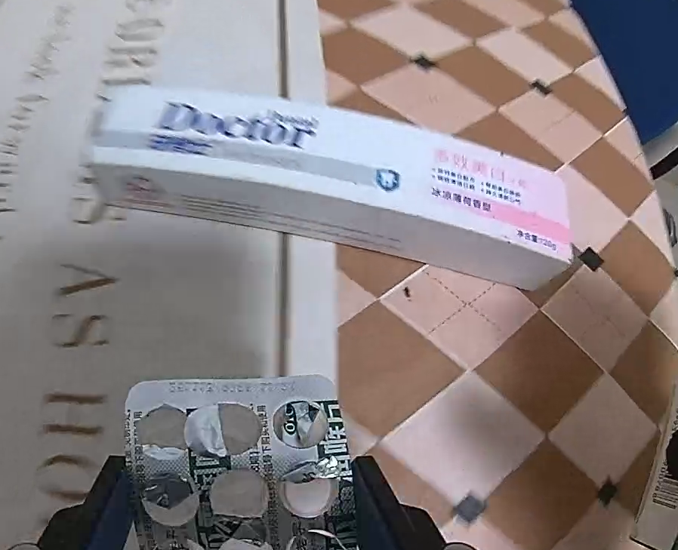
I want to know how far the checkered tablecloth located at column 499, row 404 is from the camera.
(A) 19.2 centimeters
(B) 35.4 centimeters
(A) 19.2 centimeters
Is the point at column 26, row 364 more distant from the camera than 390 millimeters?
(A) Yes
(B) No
(B) No
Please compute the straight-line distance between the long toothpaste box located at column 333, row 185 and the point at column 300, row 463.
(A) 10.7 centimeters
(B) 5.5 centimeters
(A) 10.7 centimeters
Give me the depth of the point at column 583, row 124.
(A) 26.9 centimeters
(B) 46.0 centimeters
(A) 26.9 centimeters
